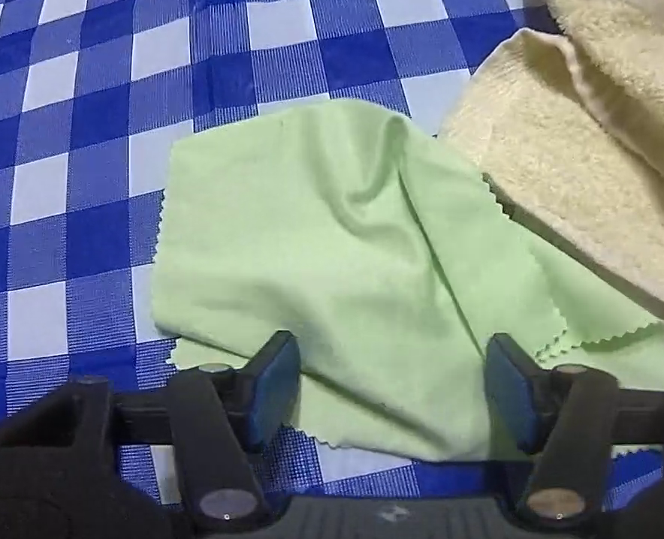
Distance between pixel 13,168 and the green cloth at 349,212 please
(Unit: centimetres) Return JSON.
Answer: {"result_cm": 14.6}
Distance between pixel 194,221 and pixel 658,261 please
(Unit: centimetres) Return JSON.
Answer: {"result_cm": 15.8}
Distance between pixel 382,164 and pixel 538,74 please
(Unit: centimetres) Return JSON.
Answer: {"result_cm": 7.1}
Distance between pixel 408,284 and pixel 397,253 please
(Unit: centimetres) Return JSON.
Answer: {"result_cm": 1.2}
How far does the camera sit from the green cloth at 349,212 (centimetres)? Return JSON.
Answer: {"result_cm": 18.1}
Could you check if pixel 658,261 is closer to the camera than 25 centimeters? Return JSON.
Answer: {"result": true}
camera to pixel 13,168 longer than camera to pixel 397,253? Return JSON.
Answer: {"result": true}
Give me the range from the camera to pixel 194,221. (Unit: centimetres) Return JSON.
Answer: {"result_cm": 18.8}
